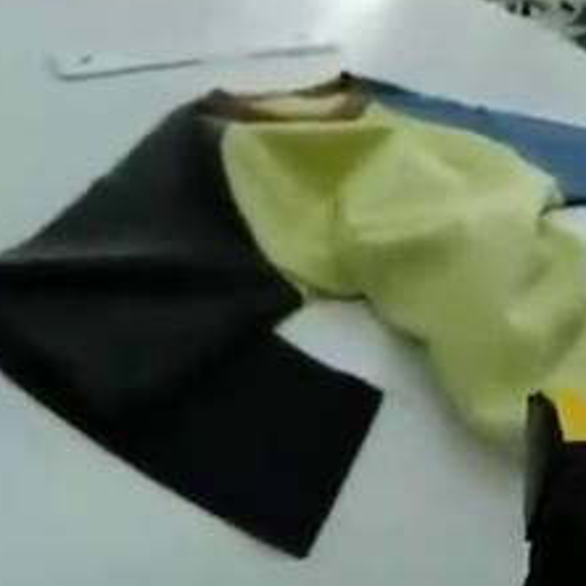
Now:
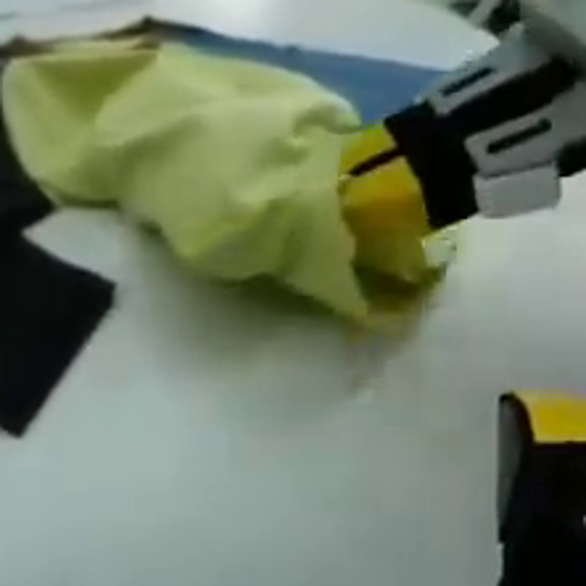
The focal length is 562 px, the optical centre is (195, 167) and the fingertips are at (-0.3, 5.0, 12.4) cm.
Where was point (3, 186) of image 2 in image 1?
[250, 277]
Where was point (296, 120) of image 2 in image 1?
[539, 211]
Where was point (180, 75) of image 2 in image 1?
[417, 154]
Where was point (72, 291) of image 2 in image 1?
[340, 401]
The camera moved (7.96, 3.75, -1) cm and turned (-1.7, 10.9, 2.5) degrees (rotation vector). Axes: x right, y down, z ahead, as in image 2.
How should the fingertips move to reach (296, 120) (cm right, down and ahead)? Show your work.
Same point in image 1: (539, 211)
Lens distortion: too large to triangulate
Estimated depth ≈ 29.0 cm
Right of the camera = (x − centre x) × depth / focal length = (296 − 195) × 29.0 / 562 = 5.2 cm
Down from the camera = (y − centre y) × depth / focal length = (120 − 167) × 29.0 / 562 = -2.4 cm
Offset = (right, down, depth) − fingertips = (5.2, -2.4, 29.0) − (-0.3, 5.0, 12.4) = (5.5, -7.4, 16.6) cm
Between the fingers? no
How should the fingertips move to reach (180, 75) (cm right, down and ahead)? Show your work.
Same point in image 1: (417, 154)
Lens distortion: too large to triangulate
Estimated depth ≈ 33.9 cm
Right of the camera = (x − centre x) × depth / focal length = (180 − 195) × 33.9 / 562 = -0.9 cm
Down from the camera = (y − centre y) × depth / focal length = (75 − 167) × 33.9 / 562 = -5.5 cm
Offset = (right, down, depth) − fingertips = (-0.9, -5.5, 33.9) − (-0.3, 5.0, 12.4) = (-0.6, -10.5, 21.5) cm
Between the fingers? no
